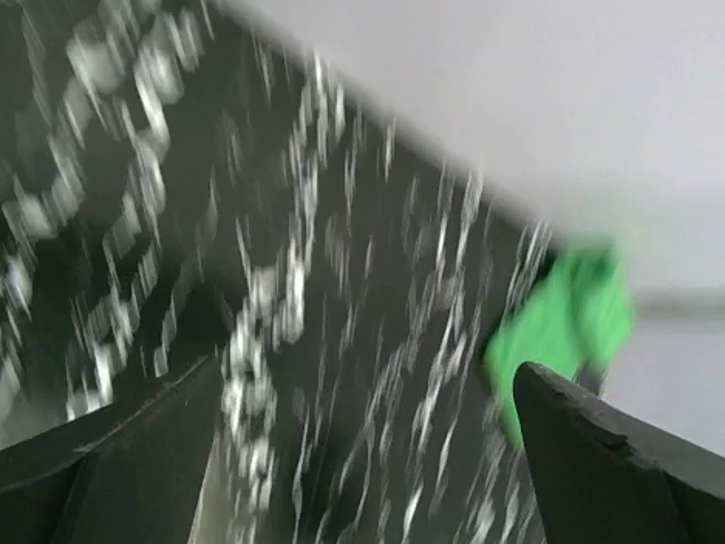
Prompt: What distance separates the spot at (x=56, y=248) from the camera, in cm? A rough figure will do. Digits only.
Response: 35

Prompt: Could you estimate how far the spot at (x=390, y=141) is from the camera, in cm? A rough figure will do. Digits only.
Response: 55

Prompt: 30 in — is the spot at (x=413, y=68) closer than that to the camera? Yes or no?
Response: Yes

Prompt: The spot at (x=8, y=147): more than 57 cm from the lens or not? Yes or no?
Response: No

